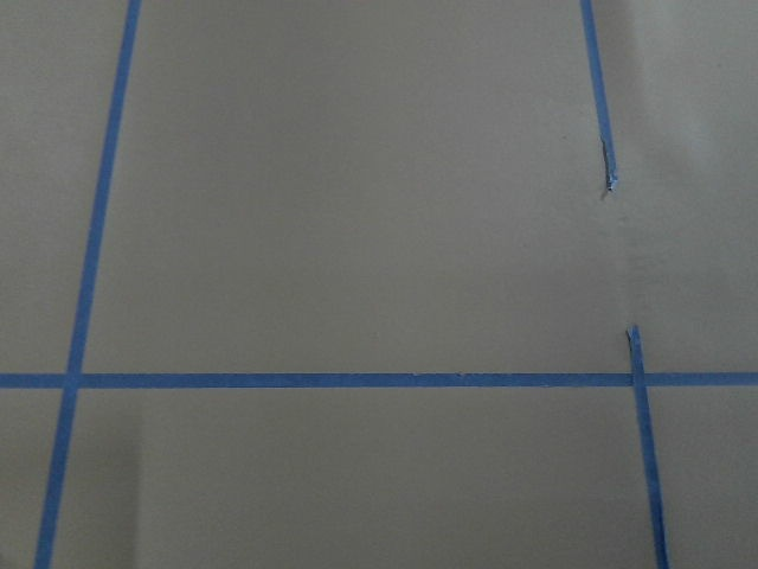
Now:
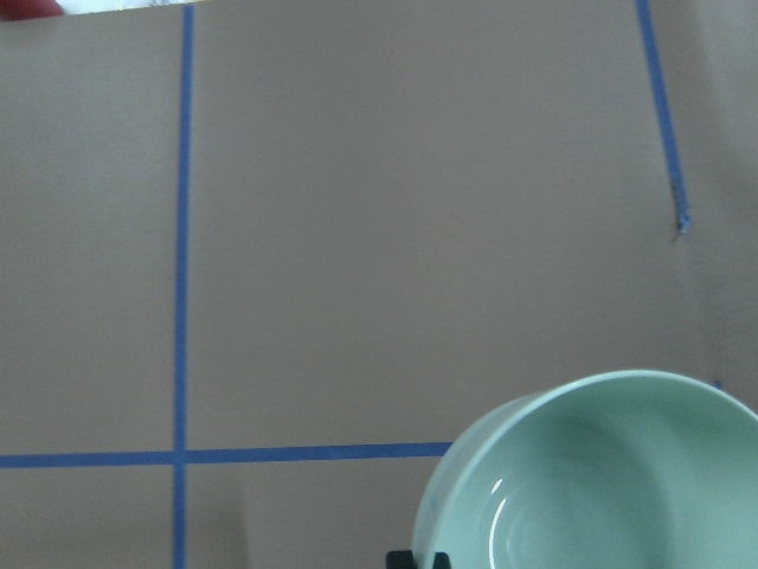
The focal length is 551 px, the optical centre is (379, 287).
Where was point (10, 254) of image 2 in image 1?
out of view
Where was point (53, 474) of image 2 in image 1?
out of view
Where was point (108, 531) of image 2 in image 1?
out of view
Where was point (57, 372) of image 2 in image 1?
out of view
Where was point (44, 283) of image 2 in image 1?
out of view
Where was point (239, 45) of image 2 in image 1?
out of view
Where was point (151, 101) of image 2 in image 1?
out of view
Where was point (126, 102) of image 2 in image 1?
out of view
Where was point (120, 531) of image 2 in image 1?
out of view
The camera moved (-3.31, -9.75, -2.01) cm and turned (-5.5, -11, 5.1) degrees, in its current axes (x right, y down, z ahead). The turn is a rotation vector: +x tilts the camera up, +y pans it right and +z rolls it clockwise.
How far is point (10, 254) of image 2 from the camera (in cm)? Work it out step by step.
In image 1: out of view, so can't triangulate
Depth ≈ 49.1 cm
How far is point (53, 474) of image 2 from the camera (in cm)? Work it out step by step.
In image 1: out of view, so can't triangulate
Depth ≈ 44.7 cm
